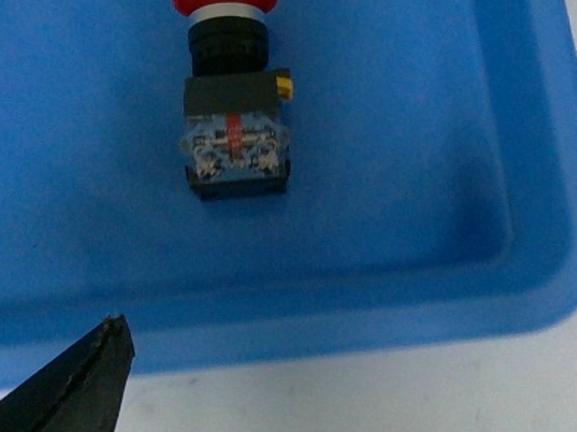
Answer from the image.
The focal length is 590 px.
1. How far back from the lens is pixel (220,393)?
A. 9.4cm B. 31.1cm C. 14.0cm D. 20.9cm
D. 20.9cm
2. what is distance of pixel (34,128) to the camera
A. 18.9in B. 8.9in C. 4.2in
B. 8.9in
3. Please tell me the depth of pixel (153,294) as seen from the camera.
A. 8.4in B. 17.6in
A. 8.4in
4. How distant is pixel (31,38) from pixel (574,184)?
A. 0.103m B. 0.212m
B. 0.212m
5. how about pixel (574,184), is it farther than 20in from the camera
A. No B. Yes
A. No
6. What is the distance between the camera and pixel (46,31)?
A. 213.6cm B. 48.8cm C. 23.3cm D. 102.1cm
C. 23.3cm
